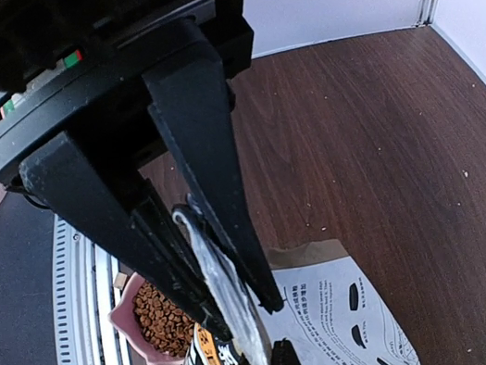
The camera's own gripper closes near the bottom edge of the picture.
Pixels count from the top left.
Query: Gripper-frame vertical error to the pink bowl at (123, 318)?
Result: Down 17.9 centimeters.
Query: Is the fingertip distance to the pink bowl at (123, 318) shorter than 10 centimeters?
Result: No.
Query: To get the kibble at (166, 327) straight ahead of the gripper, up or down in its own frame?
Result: Down.
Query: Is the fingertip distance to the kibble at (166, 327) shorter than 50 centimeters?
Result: Yes.
